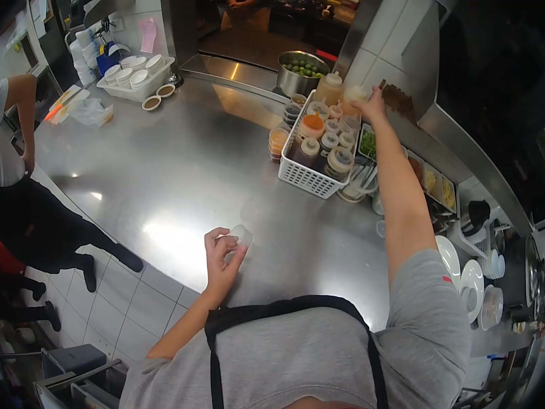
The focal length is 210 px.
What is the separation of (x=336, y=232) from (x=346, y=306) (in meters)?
0.318

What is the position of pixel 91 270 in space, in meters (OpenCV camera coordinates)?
(-1.337, 0.485, 1.058)

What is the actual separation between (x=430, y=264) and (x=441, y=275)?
0.071 ft

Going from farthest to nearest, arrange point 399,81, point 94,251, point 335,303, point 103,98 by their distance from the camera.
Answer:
point 94,251, point 103,98, point 399,81, point 335,303

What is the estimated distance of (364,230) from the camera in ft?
1.850

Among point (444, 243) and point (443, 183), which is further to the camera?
point (443, 183)

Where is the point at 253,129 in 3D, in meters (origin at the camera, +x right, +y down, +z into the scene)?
(-0.057, -0.233, 0.621)

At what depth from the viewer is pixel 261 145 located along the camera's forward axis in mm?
596

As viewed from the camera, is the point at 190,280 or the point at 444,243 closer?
the point at 190,280

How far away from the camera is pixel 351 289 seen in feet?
1.582

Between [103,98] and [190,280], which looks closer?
[190,280]

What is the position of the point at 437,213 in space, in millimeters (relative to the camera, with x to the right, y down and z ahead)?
(555, 26, 544)

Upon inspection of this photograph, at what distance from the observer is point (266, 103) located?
70.2 centimetres

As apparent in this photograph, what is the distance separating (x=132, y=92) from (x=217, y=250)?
626mm

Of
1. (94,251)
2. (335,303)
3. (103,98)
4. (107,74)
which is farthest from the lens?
(94,251)

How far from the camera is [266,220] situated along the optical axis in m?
0.511

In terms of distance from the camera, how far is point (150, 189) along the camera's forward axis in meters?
0.496

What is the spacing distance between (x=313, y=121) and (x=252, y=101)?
1.074ft

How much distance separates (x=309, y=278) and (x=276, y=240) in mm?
126

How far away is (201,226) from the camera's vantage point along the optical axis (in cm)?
47.2

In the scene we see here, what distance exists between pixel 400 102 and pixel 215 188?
56.8 cm

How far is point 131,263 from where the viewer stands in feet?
3.484

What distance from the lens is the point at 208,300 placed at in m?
0.340
